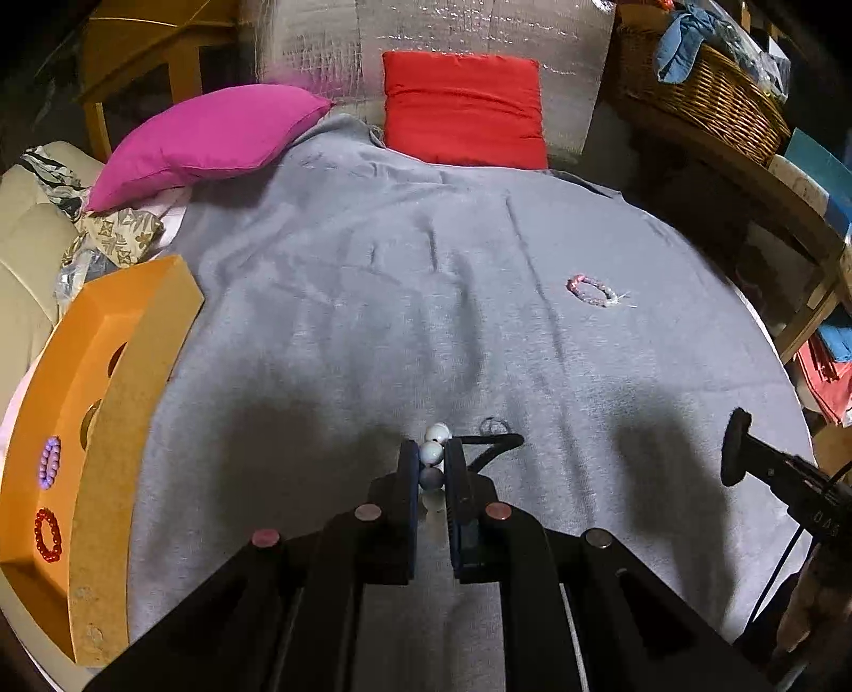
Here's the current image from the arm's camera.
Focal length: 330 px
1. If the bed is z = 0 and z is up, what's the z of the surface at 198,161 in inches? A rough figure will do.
5 in.
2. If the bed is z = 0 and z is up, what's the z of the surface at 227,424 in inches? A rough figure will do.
0 in.
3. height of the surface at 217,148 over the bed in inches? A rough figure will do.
5 in.
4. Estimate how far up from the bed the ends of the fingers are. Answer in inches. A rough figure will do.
3 in.
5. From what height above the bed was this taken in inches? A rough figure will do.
8 in.
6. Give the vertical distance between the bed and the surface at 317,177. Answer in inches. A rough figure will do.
1 in.
